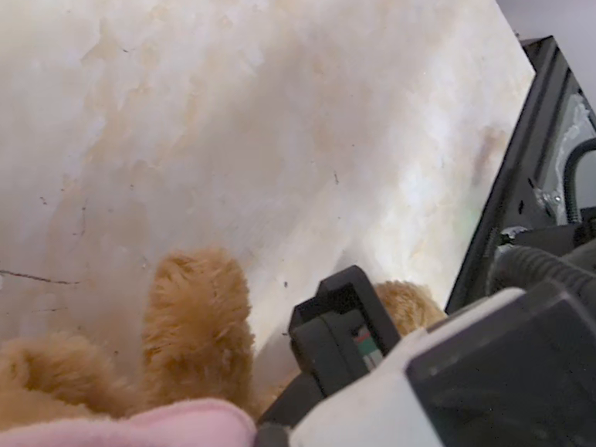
(1) Depth-wise, the spot at pixel column 498, row 128 or the spot at pixel column 409, row 266: which comes first?
Solution: The spot at pixel column 409, row 266
(2) I want to know how far the spot at pixel column 100, row 132 is from the camera. A rough figure will do.
Solution: 24 cm
(3) Is it the case that the spot at pixel column 292, row 244 is closer to the camera than the spot at pixel column 156, row 139? Answer yes or no.
Solution: No
(4) i need the depth for the spot at pixel column 434, row 374
A rough figure will do.
Solution: 8 cm
(5) Tell me the distance from the camera to the spot at pixel column 127, row 245. A rough figure will do.
Solution: 24 cm
(6) How much distance lies between the spot at pixel column 292, row 244 and the spot at pixel column 434, row 374, point to point? A rough figure will do.
Solution: 24 cm
(7) Roughly how far is the spot at pixel column 498, row 128 from the spot at pixel column 100, row 132 in the actual scene? A rough figure will do.
Solution: 40 cm
